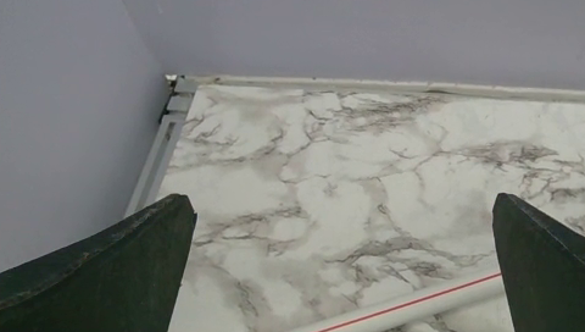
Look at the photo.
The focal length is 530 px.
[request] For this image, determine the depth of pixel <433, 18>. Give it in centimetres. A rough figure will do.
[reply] 55 centimetres
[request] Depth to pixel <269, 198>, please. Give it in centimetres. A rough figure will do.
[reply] 58 centimetres
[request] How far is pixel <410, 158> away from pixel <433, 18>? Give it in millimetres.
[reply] 154 millimetres
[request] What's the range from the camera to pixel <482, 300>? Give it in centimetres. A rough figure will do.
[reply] 48 centimetres
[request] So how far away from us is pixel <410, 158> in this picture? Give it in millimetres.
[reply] 579 millimetres
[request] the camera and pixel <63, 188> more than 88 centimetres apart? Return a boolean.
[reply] false
